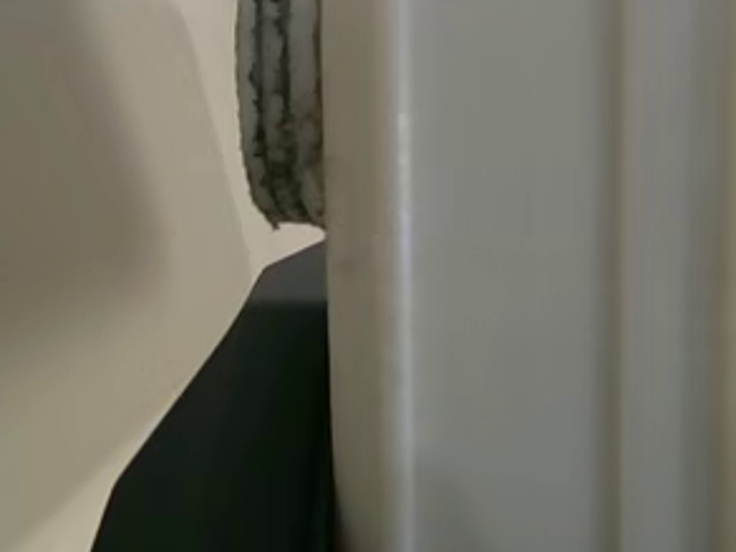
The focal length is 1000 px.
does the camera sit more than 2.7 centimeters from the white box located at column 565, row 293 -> yes
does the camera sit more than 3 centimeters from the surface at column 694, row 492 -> yes
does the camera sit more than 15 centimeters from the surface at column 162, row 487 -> no
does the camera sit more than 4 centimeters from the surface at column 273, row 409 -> yes
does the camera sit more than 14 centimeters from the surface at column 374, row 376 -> no
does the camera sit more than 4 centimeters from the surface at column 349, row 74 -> yes
